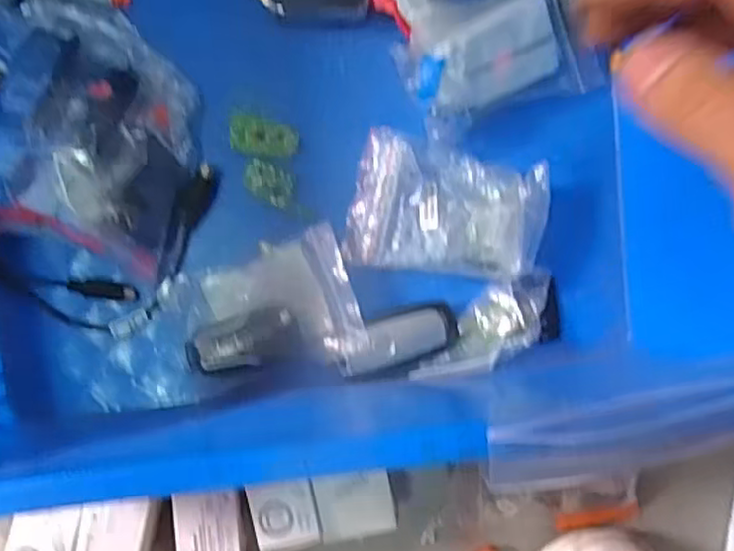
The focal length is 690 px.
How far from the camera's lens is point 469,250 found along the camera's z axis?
41.4cm

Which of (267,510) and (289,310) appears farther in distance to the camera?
(289,310)

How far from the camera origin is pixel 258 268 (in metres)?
0.418

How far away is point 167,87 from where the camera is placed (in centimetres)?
41.0

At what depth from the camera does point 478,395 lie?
406 millimetres

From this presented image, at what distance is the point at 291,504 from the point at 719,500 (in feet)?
0.940

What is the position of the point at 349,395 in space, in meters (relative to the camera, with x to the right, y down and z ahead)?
(-0.011, 0.074, 0.411)

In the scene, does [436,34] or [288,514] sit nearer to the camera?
[288,514]

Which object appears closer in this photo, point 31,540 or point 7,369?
point 31,540

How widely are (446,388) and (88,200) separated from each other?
23.1 cm

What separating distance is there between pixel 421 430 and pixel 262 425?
95 mm

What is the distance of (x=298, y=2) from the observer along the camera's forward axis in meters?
0.419

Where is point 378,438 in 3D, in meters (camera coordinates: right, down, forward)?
(0.007, 0.098, 0.402)

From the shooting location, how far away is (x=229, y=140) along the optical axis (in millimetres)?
420

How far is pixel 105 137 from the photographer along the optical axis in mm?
381

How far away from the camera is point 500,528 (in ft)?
1.411

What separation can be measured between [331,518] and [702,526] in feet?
0.850

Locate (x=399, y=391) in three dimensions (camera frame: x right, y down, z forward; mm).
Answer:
(19, 72, 412)

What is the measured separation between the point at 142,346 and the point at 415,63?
22.7 centimetres

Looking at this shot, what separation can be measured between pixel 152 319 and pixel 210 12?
0.182 metres

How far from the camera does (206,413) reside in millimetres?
398
